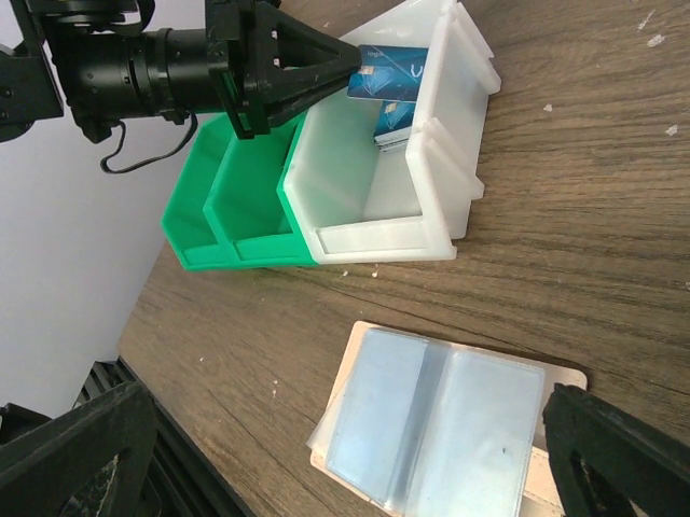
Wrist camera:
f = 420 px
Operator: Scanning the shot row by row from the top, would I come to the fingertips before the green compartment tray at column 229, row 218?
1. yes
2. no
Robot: 2
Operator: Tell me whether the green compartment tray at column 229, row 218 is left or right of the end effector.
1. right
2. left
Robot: 2
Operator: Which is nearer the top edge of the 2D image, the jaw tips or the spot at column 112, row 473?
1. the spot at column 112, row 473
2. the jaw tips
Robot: 2
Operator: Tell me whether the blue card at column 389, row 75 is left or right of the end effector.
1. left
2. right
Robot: 2
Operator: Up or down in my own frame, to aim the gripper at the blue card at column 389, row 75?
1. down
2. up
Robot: 2
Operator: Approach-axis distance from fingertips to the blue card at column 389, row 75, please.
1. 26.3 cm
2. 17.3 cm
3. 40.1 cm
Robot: 1
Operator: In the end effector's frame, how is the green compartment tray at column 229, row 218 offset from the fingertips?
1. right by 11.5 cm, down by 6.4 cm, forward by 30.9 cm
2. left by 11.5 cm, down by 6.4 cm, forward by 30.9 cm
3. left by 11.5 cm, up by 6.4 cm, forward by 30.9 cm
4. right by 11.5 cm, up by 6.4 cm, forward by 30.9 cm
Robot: 2
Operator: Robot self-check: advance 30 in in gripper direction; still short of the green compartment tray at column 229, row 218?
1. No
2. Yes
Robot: 1
